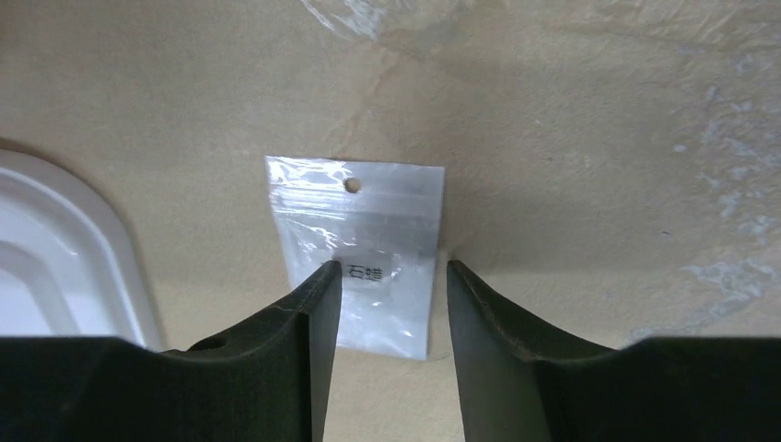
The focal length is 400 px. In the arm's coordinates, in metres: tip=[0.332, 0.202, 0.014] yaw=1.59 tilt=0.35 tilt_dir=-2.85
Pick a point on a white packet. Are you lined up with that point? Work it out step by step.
White packet: pixel (369, 229)
Going straight down, the gripper lands at: (394, 262)
Gap right in the picture: about -0.009 m
Gap up in the picture: about 0.015 m
Picture right, in the arm's axes = (cos(yaw), sin(yaw)) = (cos(1.59), sin(1.59)) = (-0.019, 1.000)
Picture up, in the arm's axes = (-sin(yaw), cos(yaw)) = (-1.000, -0.019)
Move = gap right * picture right + gap up * picture up = -0.009 * (-0.019, 1.000) + 0.015 * (-1.000, -0.019) = (-0.015, -0.009) m
New position = tip + move = (0.332, 0.202) + (-0.015, -0.009) = (0.317, 0.193) m
Distance to move = sqrt((-0.015)^2 + (-0.009)^2) = 0.017 m
Lined up (within 0.02 m)? 0.017 < 0.02, so yes
